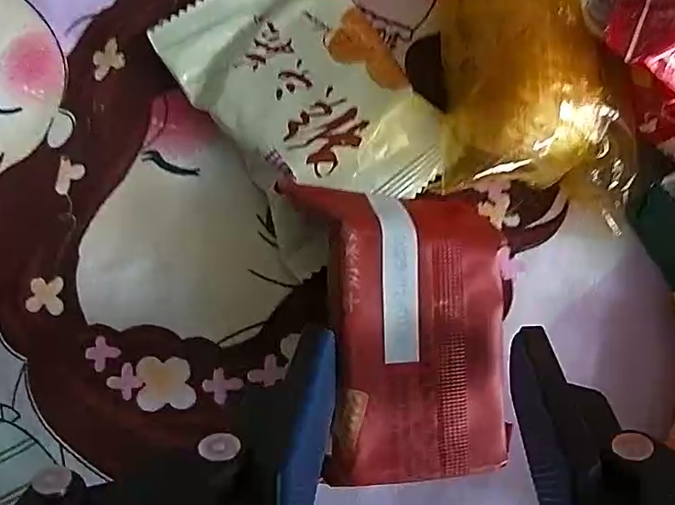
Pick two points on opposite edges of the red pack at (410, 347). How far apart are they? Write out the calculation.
Real size ≈ 6.6 cm
Edges: (391, 198), (427, 478)
Size in the image = √((427 − 391)² + (478 − 198)²) = 282 px
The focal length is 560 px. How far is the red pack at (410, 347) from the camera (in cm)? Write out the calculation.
Depth = focal length × real size ÷ size in the image = 560 × 6.6 ÷ 282 = 13.1 cm
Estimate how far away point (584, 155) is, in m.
0.150
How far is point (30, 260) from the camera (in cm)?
13.6
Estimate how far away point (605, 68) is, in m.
0.142
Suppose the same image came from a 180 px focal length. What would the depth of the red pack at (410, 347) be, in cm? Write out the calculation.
Depth = focal length × real size ÷ size in the image = 180 × 6.6 ÷ 282 = 4.2 cm
